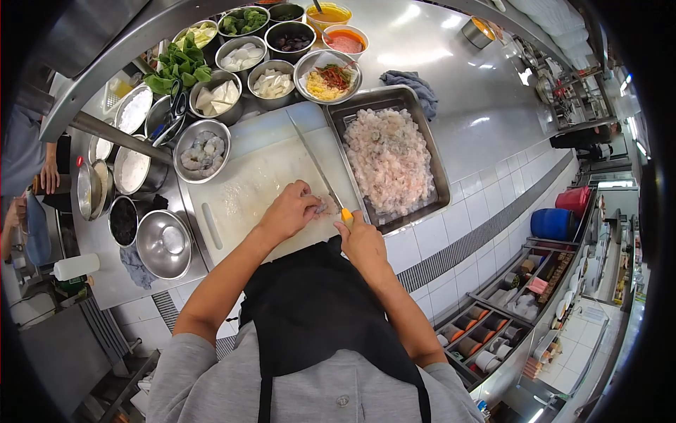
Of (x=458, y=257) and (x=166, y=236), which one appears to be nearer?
(x=166, y=236)

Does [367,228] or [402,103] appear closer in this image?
[367,228]

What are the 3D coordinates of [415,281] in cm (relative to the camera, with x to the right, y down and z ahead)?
(80.1, 60.9, 179.8)

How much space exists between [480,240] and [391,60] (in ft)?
6.139

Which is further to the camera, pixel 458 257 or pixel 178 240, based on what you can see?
pixel 458 257

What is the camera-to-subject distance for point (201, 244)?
0.503 m

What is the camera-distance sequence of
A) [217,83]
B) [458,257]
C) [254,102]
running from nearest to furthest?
[217,83], [254,102], [458,257]

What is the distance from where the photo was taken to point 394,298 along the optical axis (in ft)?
1.193

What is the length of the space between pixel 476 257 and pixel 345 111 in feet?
6.706

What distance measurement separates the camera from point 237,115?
496 millimetres

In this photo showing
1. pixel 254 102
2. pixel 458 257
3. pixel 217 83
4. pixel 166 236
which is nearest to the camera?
pixel 217 83

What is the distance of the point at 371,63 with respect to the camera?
129.3cm

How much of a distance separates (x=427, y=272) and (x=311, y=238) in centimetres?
166.4

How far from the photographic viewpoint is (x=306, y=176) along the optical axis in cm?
50.4

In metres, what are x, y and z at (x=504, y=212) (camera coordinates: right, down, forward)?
(2.007, -0.022, 1.857)

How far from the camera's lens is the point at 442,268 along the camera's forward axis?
178.1 centimetres

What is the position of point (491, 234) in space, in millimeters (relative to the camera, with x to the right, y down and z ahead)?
(1800, 222, 1869)

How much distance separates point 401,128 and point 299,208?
1.147 feet

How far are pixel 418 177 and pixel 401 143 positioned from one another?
0.329 feet

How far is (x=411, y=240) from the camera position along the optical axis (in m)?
1.594

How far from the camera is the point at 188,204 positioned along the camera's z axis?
490mm

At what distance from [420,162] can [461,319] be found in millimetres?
1607

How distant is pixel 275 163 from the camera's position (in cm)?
49.2
